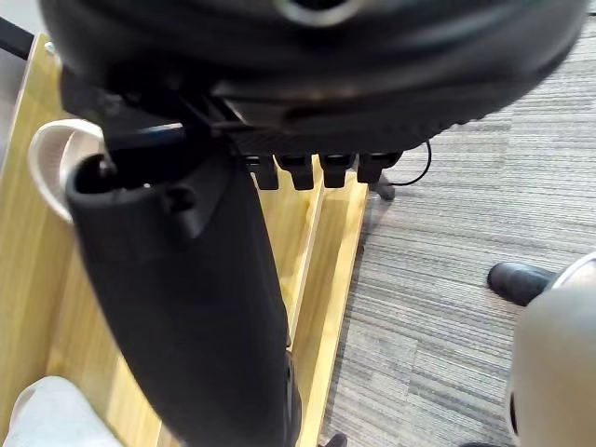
Question: Pixel [520, 260] vs pixel [59, 316]: how much deeper into the scene is the first?
Answer: 6.7 inches more distance.

Question: Distance to pixel [407, 143] exceeds distance to pixel [289, 37] by how much?
Answer: Estimated 1.1 inches.

Question: Pixel [333, 273] is how far from the camera?
Answer: Depth: 20.3 inches.

Question: Please estimate how far pixel [520, 260] lies from pixel [407, 143].
Answer: Around 20.9 inches, point to point.

